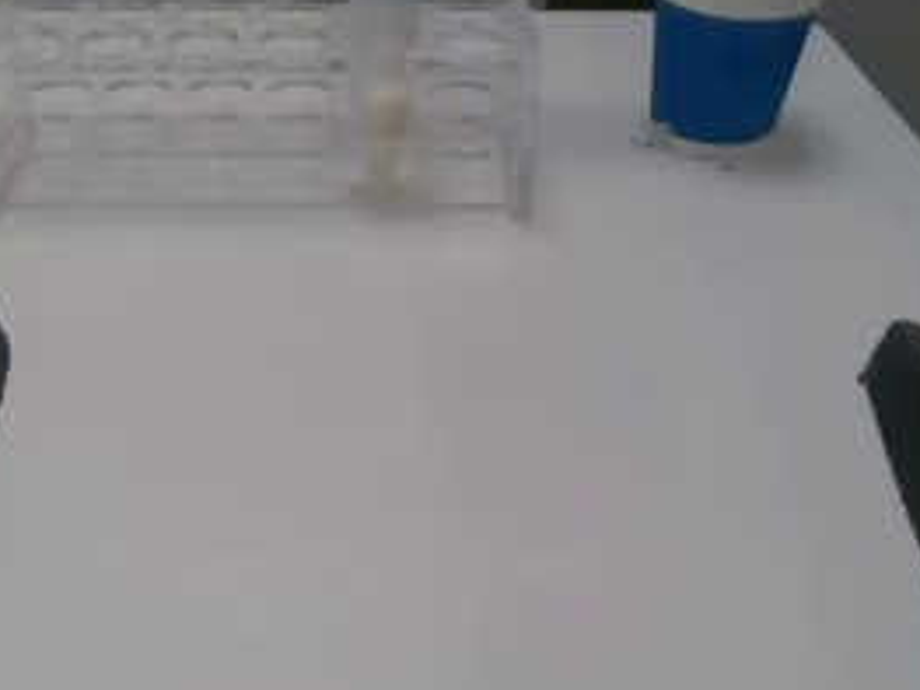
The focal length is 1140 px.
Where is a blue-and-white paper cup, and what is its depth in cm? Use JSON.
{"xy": [736, 12], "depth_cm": 48.1}
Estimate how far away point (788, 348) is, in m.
0.410
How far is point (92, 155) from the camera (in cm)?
48.7
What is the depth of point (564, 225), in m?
0.478
